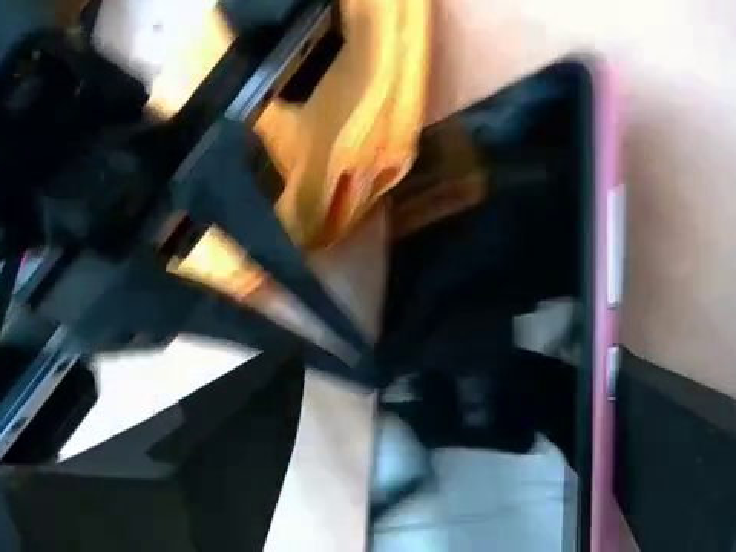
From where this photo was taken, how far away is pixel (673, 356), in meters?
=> 0.092
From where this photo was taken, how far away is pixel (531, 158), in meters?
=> 0.116
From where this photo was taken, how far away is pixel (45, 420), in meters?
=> 0.146
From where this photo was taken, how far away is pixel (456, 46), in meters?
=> 0.139
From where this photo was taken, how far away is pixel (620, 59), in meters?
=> 0.105
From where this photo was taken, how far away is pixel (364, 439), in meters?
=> 0.154
